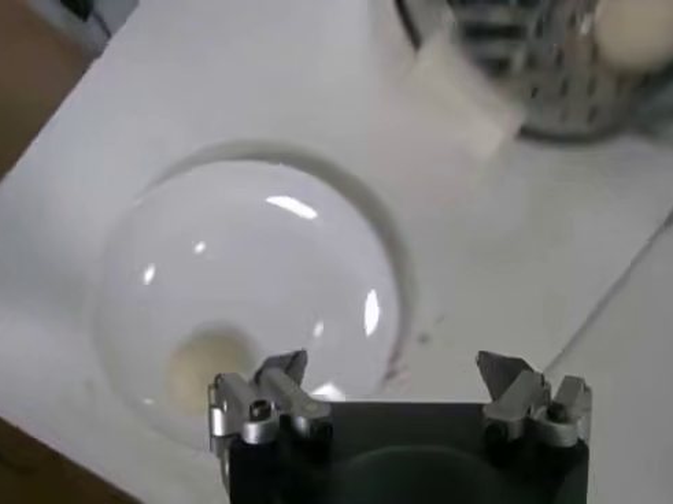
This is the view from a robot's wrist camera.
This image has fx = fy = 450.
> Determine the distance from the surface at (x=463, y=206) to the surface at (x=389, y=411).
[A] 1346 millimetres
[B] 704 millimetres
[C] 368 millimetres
[C] 368 millimetres
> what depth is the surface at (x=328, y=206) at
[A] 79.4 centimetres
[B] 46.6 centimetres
[B] 46.6 centimetres
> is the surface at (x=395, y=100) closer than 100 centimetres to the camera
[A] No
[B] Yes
[B] Yes
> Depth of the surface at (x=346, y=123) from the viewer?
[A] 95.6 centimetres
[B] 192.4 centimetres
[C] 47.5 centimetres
[C] 47.5 centimetres
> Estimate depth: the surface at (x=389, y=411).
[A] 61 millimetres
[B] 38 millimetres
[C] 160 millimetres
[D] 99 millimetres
[C] 160 millimetres
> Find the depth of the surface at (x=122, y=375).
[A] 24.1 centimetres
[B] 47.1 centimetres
[B] 47.1 centimetres
